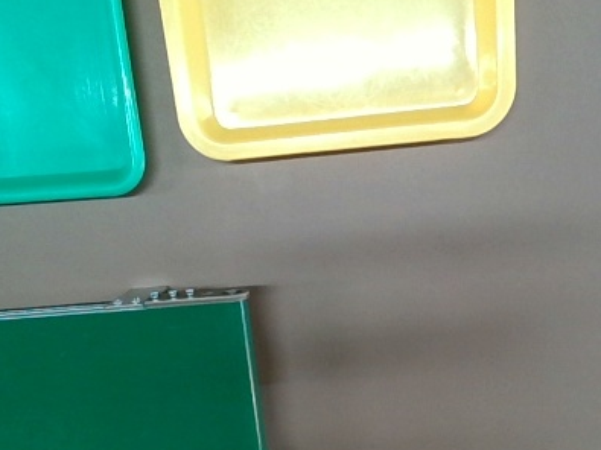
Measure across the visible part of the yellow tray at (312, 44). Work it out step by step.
Actual size ~ 26.5 cm
Edge pixels: (168, 48), (513, 48)
Size in pixels = 513 - 168 = 345 px
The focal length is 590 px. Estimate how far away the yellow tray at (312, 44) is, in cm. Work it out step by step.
Distance = focal length * actual size / size in pixels = 590 * 26.5 / 345 = 45.3 cm
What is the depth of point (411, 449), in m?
0.563
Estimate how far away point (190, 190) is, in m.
0.508
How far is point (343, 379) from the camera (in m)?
0.547
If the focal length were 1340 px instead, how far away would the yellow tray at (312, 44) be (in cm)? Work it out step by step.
Distance = focal length * actual size / size in pixels = 1340 * 26.5 / 345 = 102.9 cm
